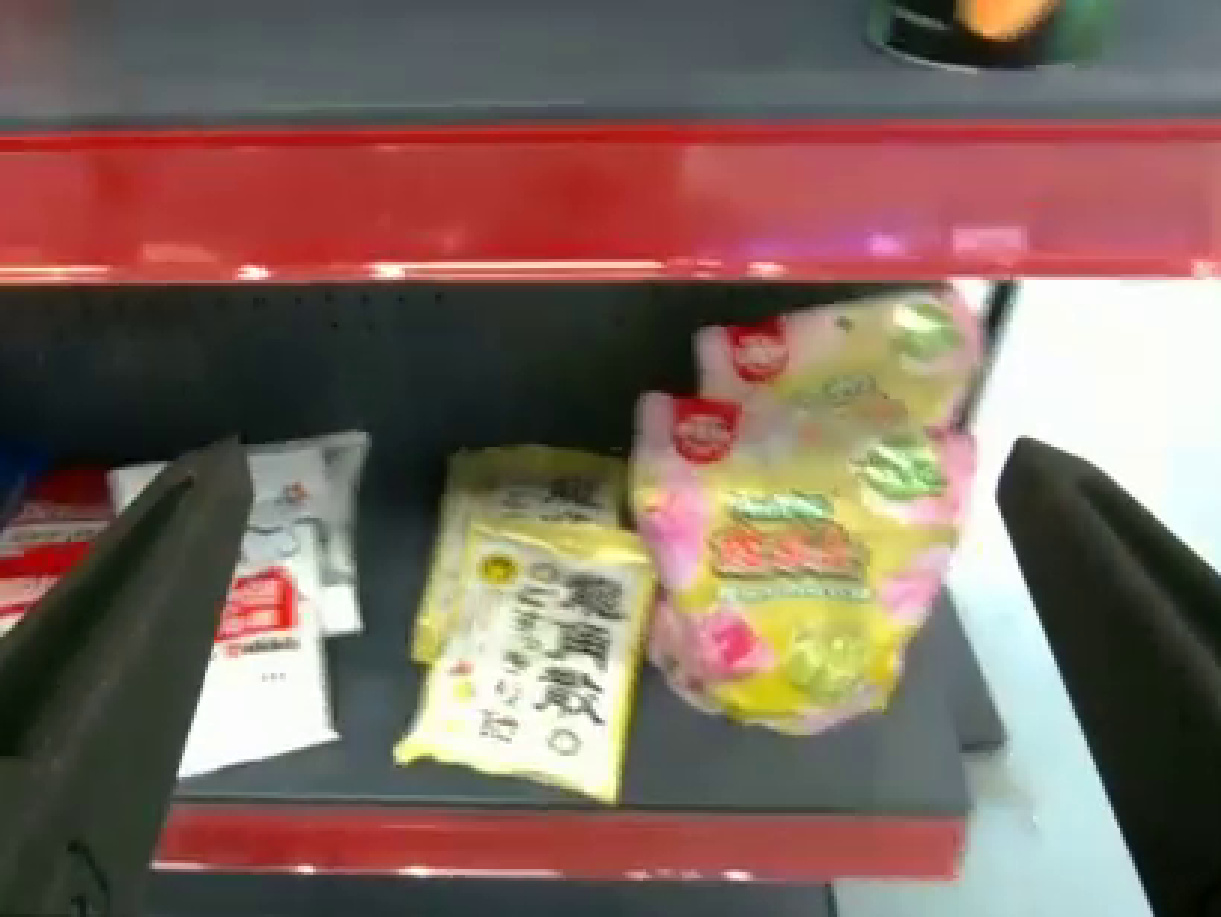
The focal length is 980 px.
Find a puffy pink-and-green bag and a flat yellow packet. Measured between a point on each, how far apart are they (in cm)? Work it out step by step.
Puffy pink-and-green bag: pixel (805, 537), depth ≈ 51.8 cm
Flat yellow packet: pixel (534, 626), depth ≈ 62.7 cm
Difference across the image ≈ 15.7 cm
Depth difference = 62.7 − 51.8 = 10.9 cm
Straight-line distance = √(difference across the image² + depth difference²) = √(15.7² + 10.9²) = 19.1 cm
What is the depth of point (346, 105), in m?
0.26
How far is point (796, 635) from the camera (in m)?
0.55
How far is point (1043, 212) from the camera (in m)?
0.26
